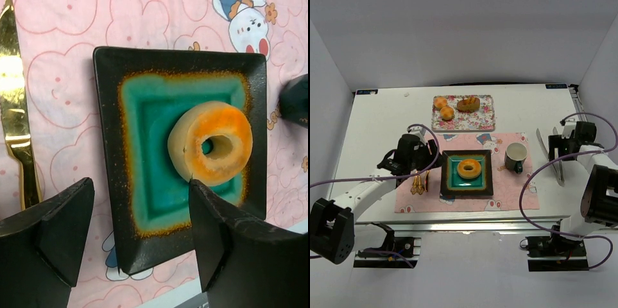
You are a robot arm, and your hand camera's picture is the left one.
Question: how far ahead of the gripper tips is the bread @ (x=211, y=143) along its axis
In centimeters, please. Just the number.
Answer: 10.2

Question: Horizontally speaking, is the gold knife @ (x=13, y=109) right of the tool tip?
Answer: No.

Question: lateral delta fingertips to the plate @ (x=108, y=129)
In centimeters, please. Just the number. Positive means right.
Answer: -3.0

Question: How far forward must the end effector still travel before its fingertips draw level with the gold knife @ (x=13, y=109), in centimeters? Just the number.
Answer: 7.0

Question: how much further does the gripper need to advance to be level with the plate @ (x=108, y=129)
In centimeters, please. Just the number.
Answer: 7.2

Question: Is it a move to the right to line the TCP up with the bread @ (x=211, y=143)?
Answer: Yes.

